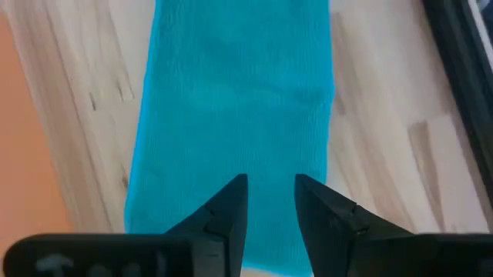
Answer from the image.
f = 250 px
(1) Compute the distance along the gripper's forward axis from the finger tips to the fabric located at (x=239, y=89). Tell me briefly.
Solution: 117 mm more.
(2) Give the vertical distance between the gripper's pointing direction and the fabric in the hand-mounted camera view. Tell me briefly.
Solution: Just 21 mm up.
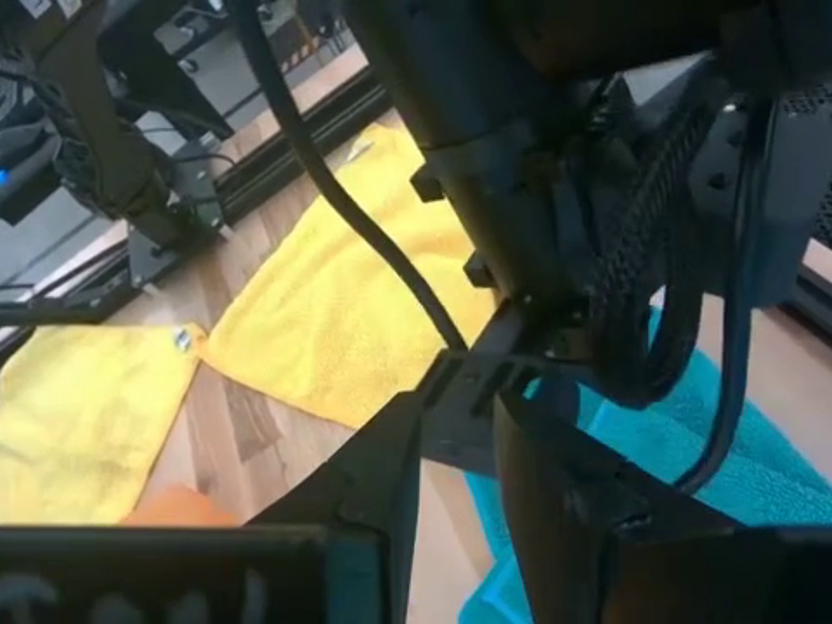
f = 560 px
(3) Compute the distance along the gripper's forward axis from the finger tips to the yellow towel located at (x=325, y=338). Tell me briefly.
Solution: 327 mm more.
(4) Give the vertical distance between the gripper's pointing direction and the teal towel located at (x=768, y=487) in the hand-mounted camera view. Tell me briefly.
Solution: Just 112 mm down.
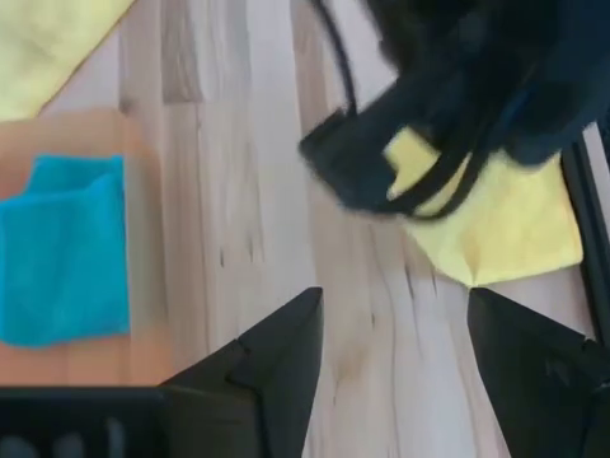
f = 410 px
(5) Compute the distance along the gripper's forward axis from the finger tips to the cloth located at (x=46, y=299). Tell me briefly.
Solution: 203 mm more.
(6) Give the vertical distance between the gripper's pointing direction and the cloth located at (x=46, y=299) in the hand-mounted camera view. Tell me briefly.
Solution: Just 118 mm down.
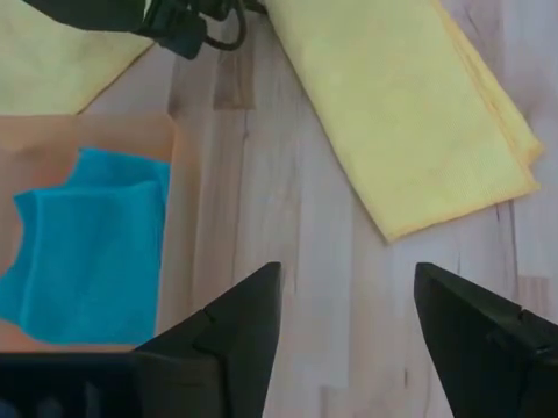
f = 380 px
(7) Compute the distance along the gripper's forward axis from the finger tips to the cloth located at (x=77, y=288). Tell me briefly.
Solution: 167 mm more.
(8) Give the vertical distance between the gripper's pointing direction and the cloth located at (x=77, y=288) in the hand-mounted camera view. Tell me briefly.
Solution: Just 112 mm down.
